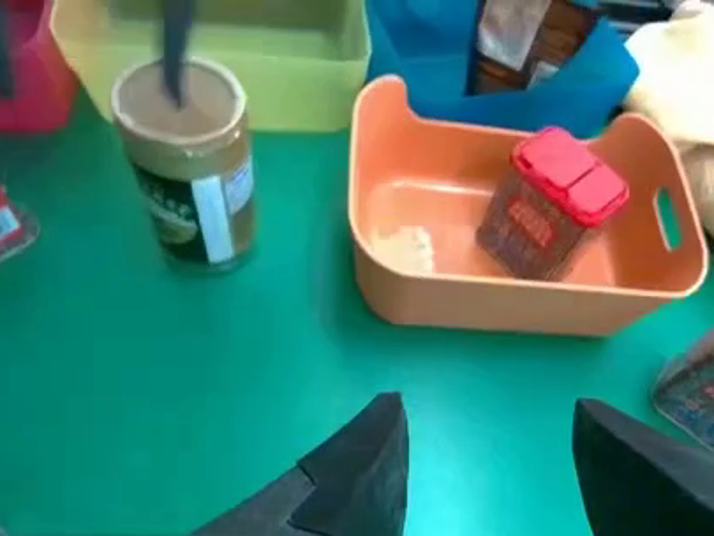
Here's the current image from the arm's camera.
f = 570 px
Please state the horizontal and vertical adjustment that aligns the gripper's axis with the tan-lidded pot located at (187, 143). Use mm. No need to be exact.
left: 123 mm, then up: 41 mm
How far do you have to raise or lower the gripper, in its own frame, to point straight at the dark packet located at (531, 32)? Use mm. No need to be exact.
up: 107 mm
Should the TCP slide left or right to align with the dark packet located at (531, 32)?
right
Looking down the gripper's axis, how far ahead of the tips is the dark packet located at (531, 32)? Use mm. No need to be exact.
355 mm
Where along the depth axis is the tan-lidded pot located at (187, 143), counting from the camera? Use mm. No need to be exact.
250 mm
